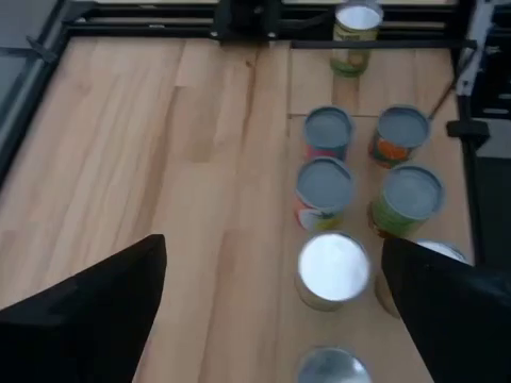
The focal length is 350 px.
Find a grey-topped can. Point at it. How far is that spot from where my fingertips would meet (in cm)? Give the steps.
Where the fingertips would meet: pixel (281, 255), depth ≈ 11.0 cm
Grey-topped can: pixel (328, 122), depth ≈ 44.5 cm
Forward = object depth - fingertip depth = 44.5 - 11.0 = 33.5 cm
Right of the fingertips ≈ 9.2 cm
Down from the fingertips ≈ -11.2 cm
Total distance = √(forward² + right² + down²) = √(33.5² + 9.2² + (-11.2)²) = 36.5 cm
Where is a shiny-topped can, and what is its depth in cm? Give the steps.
Location: (324, 180)
Edge pixels: (296, 193), (352, 193)
Size in pixels = 352 - 296 = 56 px
True size ≈ 6.1 cm
Distance from the camera = focal length · true size / size in pixels = 350 · 6.1 / 56 = 38.1 cm
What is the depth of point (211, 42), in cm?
66.6
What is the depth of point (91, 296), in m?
0.07
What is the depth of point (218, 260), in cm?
48.7
